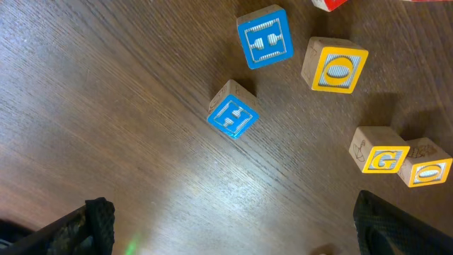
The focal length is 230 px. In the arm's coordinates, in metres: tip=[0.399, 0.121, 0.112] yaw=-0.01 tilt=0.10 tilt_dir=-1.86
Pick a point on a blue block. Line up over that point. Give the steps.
Blue block: pixel (233, 116)
Where the gripper would land: (229, 109)
Offset right in the image ≈ 0.003 m
Offset up in the image ≈ -0.006 m
Image right, in the arm's axes = (cos(yaw), sin(yaw)) = (cos(-0.01), sin(-0.01)) = (1.000, -0.010)
Image up, in the arm's axes = (-sin(yaw), cos(yaw)) = (0.010, 1.000)
Move = offset right × image right + offset up × image up = 0.003 × (1.000, -0.010) + (-0.006) × (0.010, 1.000) = (0.003, -0.006) m
Target = tip + move = (0.399, 0.121) + (0.003, -0.006) = (0.402, 0.115) m
Distance to move = √(0.003² + (-0.006)²) = 0.007 m
Lined up before moving (within 0.02 m)? 0.007 < 0.02, so yes
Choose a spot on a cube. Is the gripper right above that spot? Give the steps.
Cube: pixel (378, 148)
Where the gripper would land: (229, 109)
Offset right in the image ≈ 0.122 m
Offset up in the image ≈ -0.033 m
Image right, in the arm's axes = (cos(yaw), sin(yaw)) = (cos(-0.01), sin(-0.01)) = (1.000, -0.010)
Image up, in the arm's axes = (-sin(yaw), cos(yaw)) = (0.010, 1.000)
Move = offset right × image right + offset up × image up = 0.122 × (1.000, -0.010) + (-0.033) × (0.010, 1.000) = (0.122, -0.034) m
Target = tip + move = (0.399, 0.121) + (0.122, -0.034) = (0.521, 0.087) m
Distance to move = √(0.122² + (-0.034)²) = 0.127 m
Lined up (within 0.02 m)? 0.127 ≥ 0.02, so no
